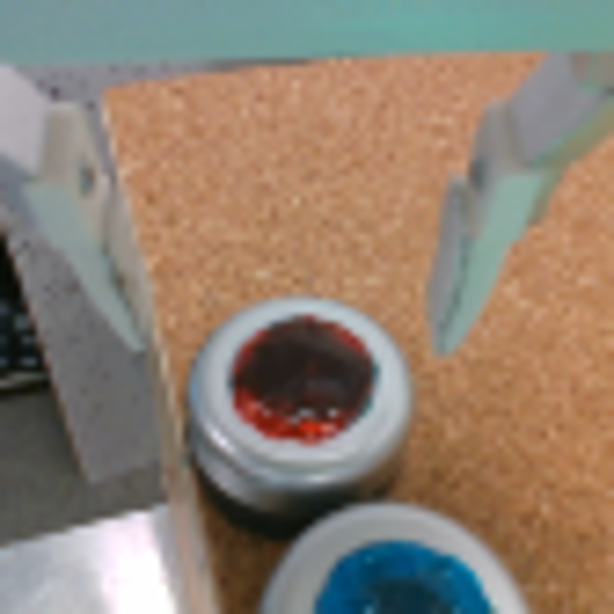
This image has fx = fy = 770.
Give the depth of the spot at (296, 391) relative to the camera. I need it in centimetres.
22
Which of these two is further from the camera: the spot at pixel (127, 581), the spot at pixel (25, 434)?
spot at pixel (25, 434)
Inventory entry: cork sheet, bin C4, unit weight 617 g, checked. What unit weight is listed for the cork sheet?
617 g
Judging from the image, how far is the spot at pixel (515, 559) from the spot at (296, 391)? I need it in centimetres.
9
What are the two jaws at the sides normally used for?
gripping objects
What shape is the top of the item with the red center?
round
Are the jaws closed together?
no, they're apart
